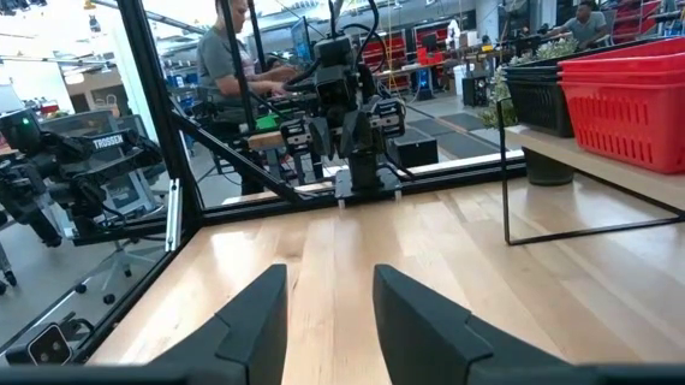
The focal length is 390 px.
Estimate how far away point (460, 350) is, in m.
0.062
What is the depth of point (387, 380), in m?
0.323
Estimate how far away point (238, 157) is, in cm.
79.6
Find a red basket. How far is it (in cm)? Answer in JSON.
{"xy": [625, 114], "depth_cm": 26.0}
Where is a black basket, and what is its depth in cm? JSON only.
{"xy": [538, 102], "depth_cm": 39.2}
